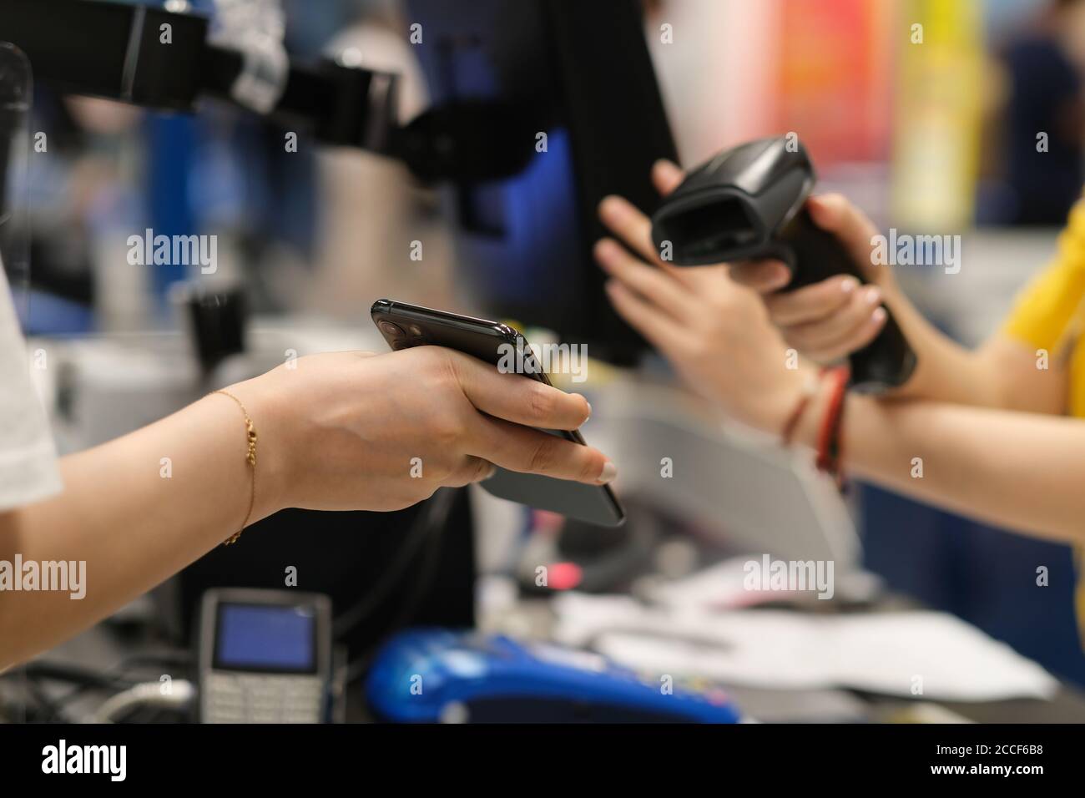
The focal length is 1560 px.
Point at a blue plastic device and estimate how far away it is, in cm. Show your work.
Location: (522, 684)
Edges: (372, 671), (737, 710)
Apparent span = sqrt((737 - 372)^2 + (710 - 671)^2) = 367 px
Real span ≈ 18.8 cm
Depth = focal length * real span / apparent span = 1560 * 18.8 / 367 = 79.9 cm
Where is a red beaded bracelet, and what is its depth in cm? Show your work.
Location: (834, 426)
Edges: (836, 486), (838, 366)
Apparent span = sqrt((838 - 836)^2 + (486 - 366)^2) = 120 px
Real span ≈ 6.6 cm
Depth = focal length * real span / apparent span = 1560 * 6.6 / 120 = 85.8 cm
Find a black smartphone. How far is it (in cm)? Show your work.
Location: (494, 352)
Edges: (390, 300), (603, 526)
Apparent span = sqrt((603 - 390)^2 + (526 - 300)^2) = 311 px
Real span ≈ 12.4 cm
Depth = focal length * real span / apparent span = 1560 * 12.4 / 311 = 62.2 cm
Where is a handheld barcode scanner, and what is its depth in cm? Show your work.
Location: (771, 228)
Edges: (698, 167), (912, 369)
Apparent span = sqrt((912 - 698)^2 + (369 - 167)^2) = 294 px
Real span ≈ 13.9 cm
Depth = focal length * real span / apparent span = 1560 * 13.9 / 294 = 73.8 cm
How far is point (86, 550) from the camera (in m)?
0.574
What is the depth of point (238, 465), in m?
0.599
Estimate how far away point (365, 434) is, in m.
0.612
